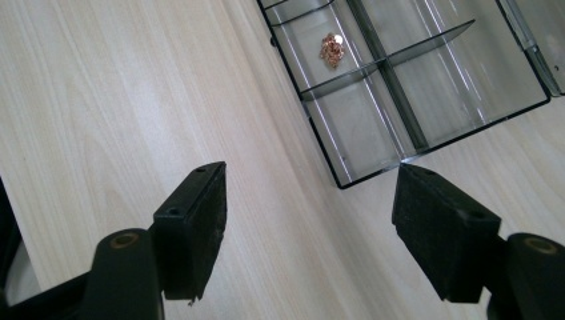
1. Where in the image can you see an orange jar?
no orange jar in this image
